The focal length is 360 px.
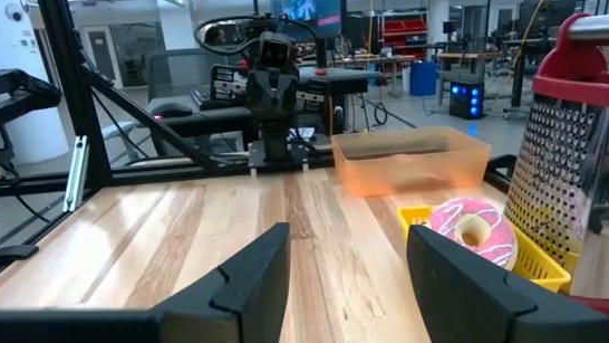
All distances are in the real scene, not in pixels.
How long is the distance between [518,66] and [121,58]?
484.5cm

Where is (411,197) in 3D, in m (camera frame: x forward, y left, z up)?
(0.606, -0.180, -0.044)

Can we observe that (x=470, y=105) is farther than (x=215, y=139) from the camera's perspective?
Yes

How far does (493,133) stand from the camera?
13.237 ft

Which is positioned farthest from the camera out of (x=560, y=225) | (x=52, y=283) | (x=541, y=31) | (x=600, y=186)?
(x=541, y=31)

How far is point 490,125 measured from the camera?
436.7 centimetres

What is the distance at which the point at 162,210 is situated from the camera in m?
0.616

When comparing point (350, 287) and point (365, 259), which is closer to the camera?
point (350, 287)

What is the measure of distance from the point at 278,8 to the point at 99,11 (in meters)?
3.527

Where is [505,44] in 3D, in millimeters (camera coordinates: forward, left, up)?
(4564, -2589, 1634)

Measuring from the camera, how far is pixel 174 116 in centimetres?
110.3

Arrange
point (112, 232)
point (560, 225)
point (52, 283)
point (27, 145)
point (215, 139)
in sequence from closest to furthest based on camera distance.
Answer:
point (560, 225) → point (52, 283) → point (112, 232) → point (215, 139) → point (27, 145)

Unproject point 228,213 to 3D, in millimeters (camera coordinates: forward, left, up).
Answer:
(589, 124, -69)

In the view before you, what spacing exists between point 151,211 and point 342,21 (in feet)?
2.419

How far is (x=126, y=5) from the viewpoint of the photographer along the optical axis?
401.8 centimetres

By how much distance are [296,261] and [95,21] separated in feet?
14.929

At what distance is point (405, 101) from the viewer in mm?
4900

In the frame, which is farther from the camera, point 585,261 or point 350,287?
point 350,287

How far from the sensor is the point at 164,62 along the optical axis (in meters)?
2.230

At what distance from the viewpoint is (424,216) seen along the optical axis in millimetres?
427

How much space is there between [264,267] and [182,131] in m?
1.092

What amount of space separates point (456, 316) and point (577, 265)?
316mm

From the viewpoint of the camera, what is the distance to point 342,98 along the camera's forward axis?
4.250 feet
